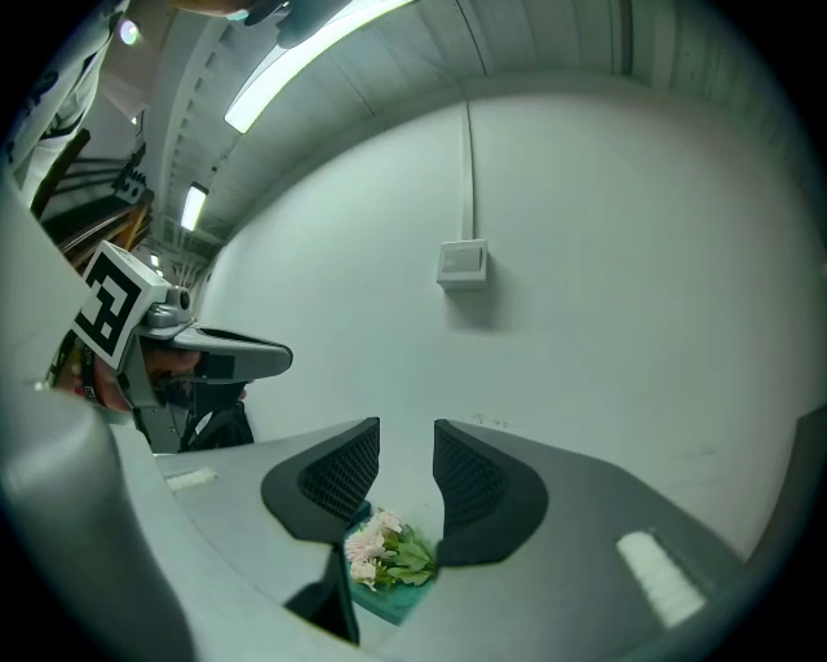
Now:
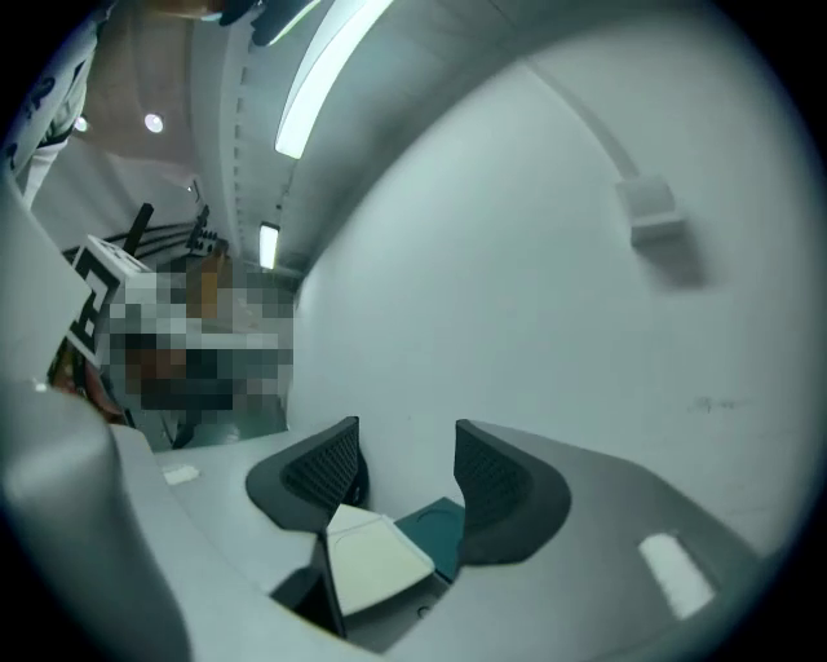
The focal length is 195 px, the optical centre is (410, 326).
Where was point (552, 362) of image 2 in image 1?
[371, 365]
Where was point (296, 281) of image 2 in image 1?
[214, 248]
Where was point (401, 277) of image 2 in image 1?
[296, 276]
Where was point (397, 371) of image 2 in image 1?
hidden
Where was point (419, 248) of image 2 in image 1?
[314, 255]
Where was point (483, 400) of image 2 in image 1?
[329, 387]
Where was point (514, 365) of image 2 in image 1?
[350, 363]
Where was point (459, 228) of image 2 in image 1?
[344, 247]
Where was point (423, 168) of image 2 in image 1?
[343, 180]
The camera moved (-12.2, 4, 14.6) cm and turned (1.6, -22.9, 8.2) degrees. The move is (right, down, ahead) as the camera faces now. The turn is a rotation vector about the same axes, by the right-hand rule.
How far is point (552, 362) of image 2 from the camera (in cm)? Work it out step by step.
Match in image 1: (371, 365)
Lens distortion: too large to triangulate
Estimated depth ~ 25.9 cm
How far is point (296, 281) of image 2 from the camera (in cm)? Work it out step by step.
Match in image 1: (214, 248)
Lens distortion: too large to triangulate
Estimated depth ~ 330.9 cm
